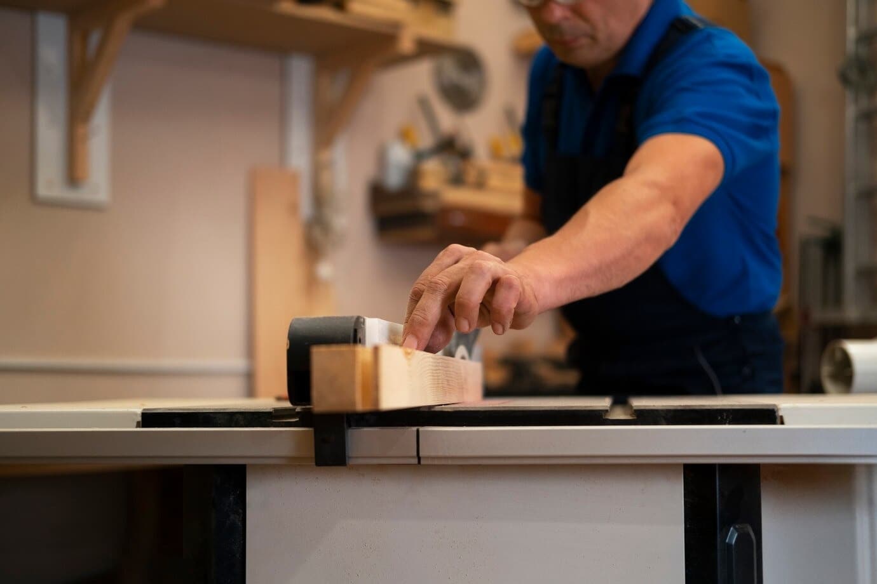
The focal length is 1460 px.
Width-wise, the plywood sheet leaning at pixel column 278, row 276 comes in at 23 cm.
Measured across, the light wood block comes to 8 cm.
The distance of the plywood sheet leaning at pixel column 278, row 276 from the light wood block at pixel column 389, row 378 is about 254 cm.
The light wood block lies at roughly 177 cm from the camera.
